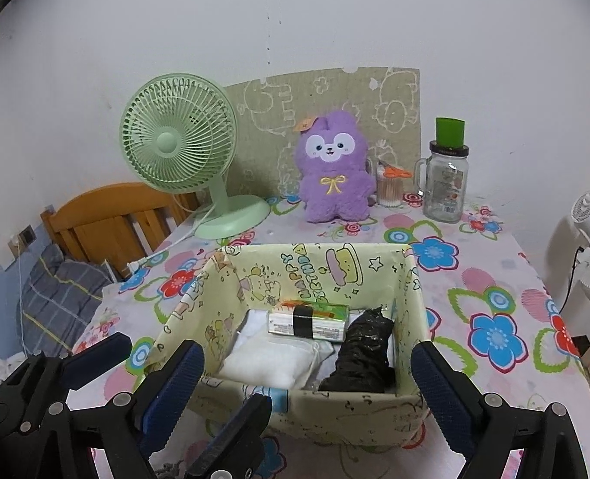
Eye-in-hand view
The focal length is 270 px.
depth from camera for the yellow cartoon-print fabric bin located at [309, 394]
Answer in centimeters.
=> around 12.4 centimeters
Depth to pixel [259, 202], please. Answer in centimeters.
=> around 56.4 centimeters
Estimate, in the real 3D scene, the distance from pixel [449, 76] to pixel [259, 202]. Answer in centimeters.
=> around 49.0 centimeters
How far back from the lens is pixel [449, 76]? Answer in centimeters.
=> around 39.9 centimeters
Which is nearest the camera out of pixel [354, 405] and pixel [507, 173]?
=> pixel [354, 405]
